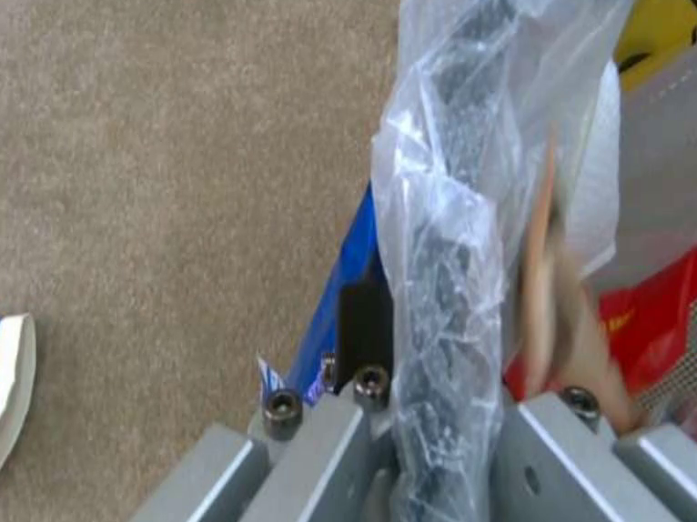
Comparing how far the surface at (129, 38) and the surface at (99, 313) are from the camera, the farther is the surface at (129, 38).
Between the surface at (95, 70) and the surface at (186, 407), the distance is 0.303 m.
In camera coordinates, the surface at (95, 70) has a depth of 0.492 m.
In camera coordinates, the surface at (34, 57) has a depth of 0.494 m.
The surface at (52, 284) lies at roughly 0.422 m from the camera.
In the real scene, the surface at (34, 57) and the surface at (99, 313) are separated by 0.247 m, point to point.
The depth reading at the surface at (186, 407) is 0.397 m.
